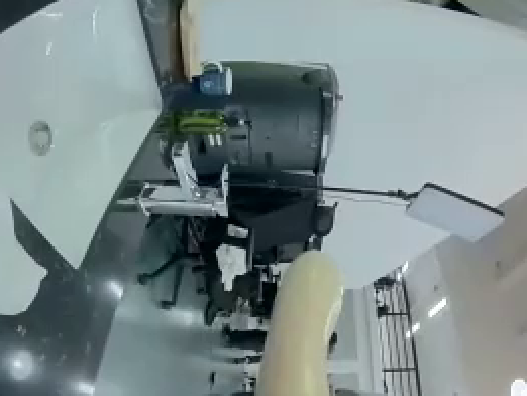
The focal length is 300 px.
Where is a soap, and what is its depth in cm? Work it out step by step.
Position in the image: (295, 354)
Opposite edges: (259, 372), (327, 376)
Apparent size = √((327 - 259)² + (376 - 372)²) = 68 px
Physical size ≈ 2.4 cm
Distance from the camera = focal length × physical size / apparent size = 300 × 2.4 / 68 = 10.6 cm
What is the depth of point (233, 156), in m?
1.782
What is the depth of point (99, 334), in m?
0.447
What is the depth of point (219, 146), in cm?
173.7
